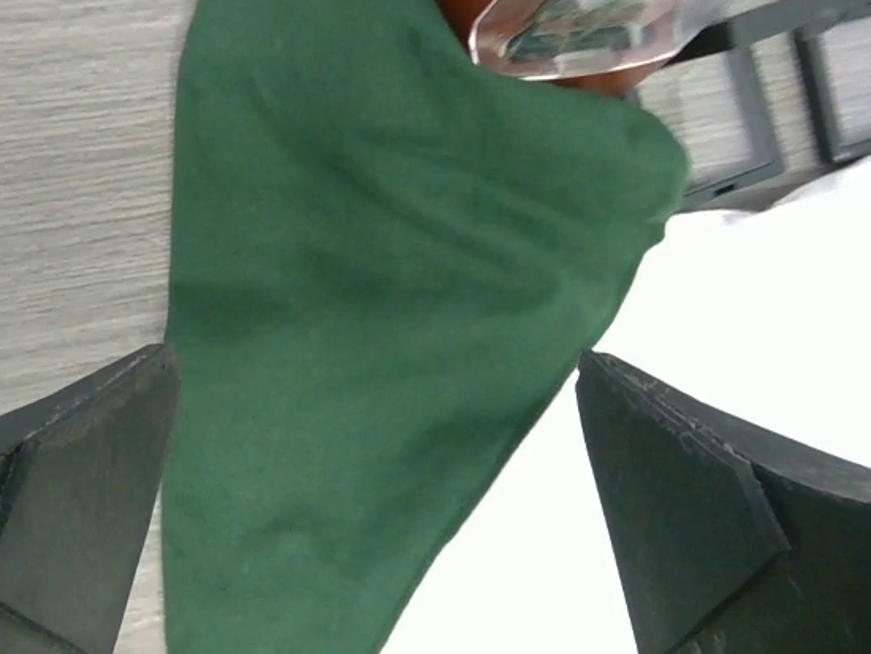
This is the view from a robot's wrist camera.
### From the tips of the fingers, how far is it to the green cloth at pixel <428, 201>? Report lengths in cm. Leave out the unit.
12.2

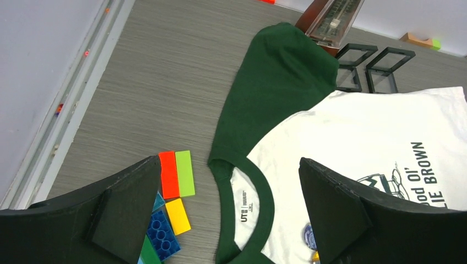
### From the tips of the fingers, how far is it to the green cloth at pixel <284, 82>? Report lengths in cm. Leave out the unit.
38.4

